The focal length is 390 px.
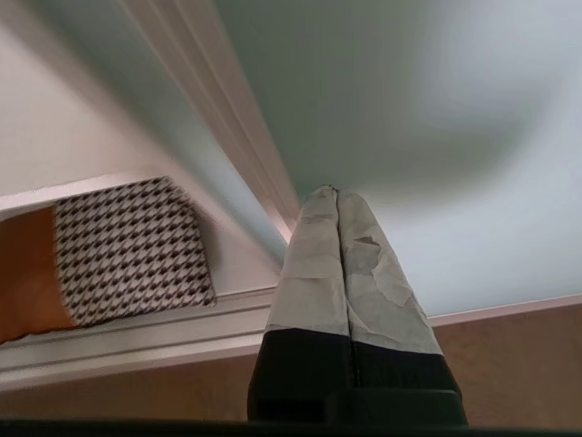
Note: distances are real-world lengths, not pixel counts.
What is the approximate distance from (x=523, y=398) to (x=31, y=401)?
3.038ft

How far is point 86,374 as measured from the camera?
73.1 centimetres

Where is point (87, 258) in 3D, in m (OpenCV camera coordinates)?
(-0.330, 0.065, 0.639)

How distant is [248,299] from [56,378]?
15.81 inches

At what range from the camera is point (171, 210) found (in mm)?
664

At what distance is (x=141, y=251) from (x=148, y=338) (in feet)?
0.592

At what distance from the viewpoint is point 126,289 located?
0.638 metres

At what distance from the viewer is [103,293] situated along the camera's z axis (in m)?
0.638

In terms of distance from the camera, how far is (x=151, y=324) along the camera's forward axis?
72.0cm

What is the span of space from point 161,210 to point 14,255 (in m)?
0.253

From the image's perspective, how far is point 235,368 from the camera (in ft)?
2.444

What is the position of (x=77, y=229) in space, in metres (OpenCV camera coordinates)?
(-0.352, 0.019, 0.650)

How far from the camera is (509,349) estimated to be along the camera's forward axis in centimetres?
69.7

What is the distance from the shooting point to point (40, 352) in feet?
2.406

